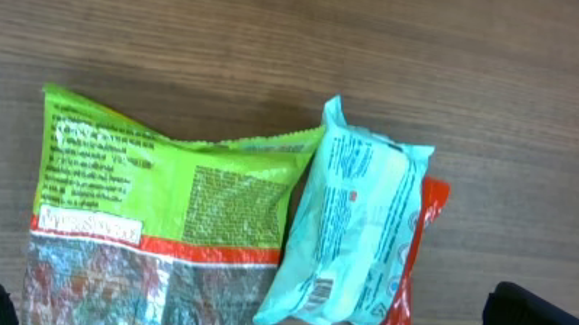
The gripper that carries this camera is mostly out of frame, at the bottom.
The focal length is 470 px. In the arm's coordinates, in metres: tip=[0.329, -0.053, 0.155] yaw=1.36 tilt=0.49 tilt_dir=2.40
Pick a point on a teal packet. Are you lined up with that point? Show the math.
Teal packet: at (340, 273)
Going straight down, the gripper lands at: (174, 202)
Error right in the image ≈ 0.086 m
Error up in the image ≈ -0.039 m
Image right, in the arm's axes = (cos(yaw), sin(yaw)) = (cos(1.36), sin(1.36)) = (0.209, 0.978)
Image up, in the arm's axes = (-sin(yaw), cos(yaw)) = (-0.978, 0.209)
Move = error right × image right + error up × image up = 0.086 × (0.209, 0.978) + (-0.039) × (-0.978, 0.209) = (0.056, 0.076) m
Target = tip + move = (0.329, -0.053) + (0.056, 0.076) = (0.385, 0.023) m
Length of the move = √(0.056² + 0.076²) = 0.094 m
Lined up (within 0.02 m)? 0.094 ≥ 0.02, so no
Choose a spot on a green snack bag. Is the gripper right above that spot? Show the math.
Green snack bag: at (158, 214)
Going straight down, the gripper lands at: (174, 202)
Error right in the image ≈ -0.008 m
Error up in the image ≈ -0.006 m
Image right, in the arm's axes = (cos(yaw), sin(yaw)) = (cos(1.36), sin(1.36)) = (0.209, 0.978)
Image up, in the arm's axes = (-sin(yaw), cos(yaw)) = (-0.978, 0.209)
Move = error right × image right + error up × image up = -0.008 × (0.209, 0.978) + (-0.006) × (-0.978, 0.209) = (0.004, -0.009) m
Target = tip + move = (0.329, -0.053) + (0.004, -0.009) = (0.333, -0.062) m
Length of the move = √(0.004² + (-0.009)²) = 0.010 m
Lined up (within 0.02 m)? 0.010 < 0.02, so yes
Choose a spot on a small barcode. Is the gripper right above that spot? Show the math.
Small barcode: at (319, 293)
Going straight down, the gripper lands at: (174, 202)
Error right in the image ≈ 0.075 m
Error up in the image ≈ -0.049 m
Image right, in the arm's axes = (cos(yaw), sin(yaw)) = (cos(1.36), sin(1.36)) = (0.209, 0.978)
Image up, in the arm's axes = (-sin(yaw), cos(yaw)) = (-0.978, 0.209)
Move = error right × image right + error up × image up = 0.075 × (0.209, 0.978) + (-0.049) × (-0.978, 0.209) = (0.064, 0.063) m
Target = tip + move = (0.329, -0.053) + (0.064, 0.063) = (0.393, 0.010) m
Length of the move = √(0.064² + 0.063²) = 0.090 m
Lined up (within 0.02 m)? 0.090 ≥ 0.02, so no
